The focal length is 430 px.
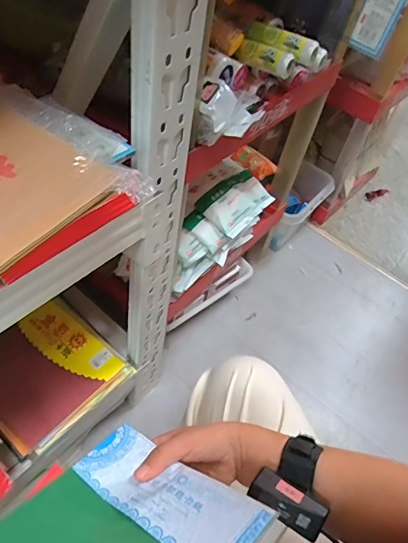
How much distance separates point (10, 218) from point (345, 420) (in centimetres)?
95.9

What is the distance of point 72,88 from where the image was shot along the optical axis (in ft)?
1.762

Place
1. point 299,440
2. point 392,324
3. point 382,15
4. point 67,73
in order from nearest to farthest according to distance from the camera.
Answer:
point 299,440
point 67,73
point 382,15
point 392,324

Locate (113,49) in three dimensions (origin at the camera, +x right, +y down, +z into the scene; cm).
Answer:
(-10.0, -24.6, 48.1)

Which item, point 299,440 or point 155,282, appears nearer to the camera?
point 299,440

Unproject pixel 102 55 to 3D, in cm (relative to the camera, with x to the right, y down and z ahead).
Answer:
(-11.5, -24.4, 49.0)

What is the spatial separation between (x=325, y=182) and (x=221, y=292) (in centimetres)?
53.2

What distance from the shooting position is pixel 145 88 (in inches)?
17.07

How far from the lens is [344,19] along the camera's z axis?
31.47 inches

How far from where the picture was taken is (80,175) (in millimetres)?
346

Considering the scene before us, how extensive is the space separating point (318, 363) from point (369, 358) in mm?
144

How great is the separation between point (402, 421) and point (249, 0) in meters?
0.954

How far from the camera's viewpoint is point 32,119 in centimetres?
37.9

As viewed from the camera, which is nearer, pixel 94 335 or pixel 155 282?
pixel 155 282

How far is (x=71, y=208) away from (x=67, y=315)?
0.589 meters

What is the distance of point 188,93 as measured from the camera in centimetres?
47.9

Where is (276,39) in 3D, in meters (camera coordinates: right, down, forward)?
(0.115, -0.369, 0.689)

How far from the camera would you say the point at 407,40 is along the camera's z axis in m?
1.104

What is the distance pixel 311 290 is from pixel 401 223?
514 millimetres

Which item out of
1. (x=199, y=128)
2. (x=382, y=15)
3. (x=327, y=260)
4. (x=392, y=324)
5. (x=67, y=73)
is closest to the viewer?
(x=67, y=73)

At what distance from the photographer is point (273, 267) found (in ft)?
4.353

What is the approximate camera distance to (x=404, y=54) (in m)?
1.136

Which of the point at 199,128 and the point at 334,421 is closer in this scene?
the point at 199,128
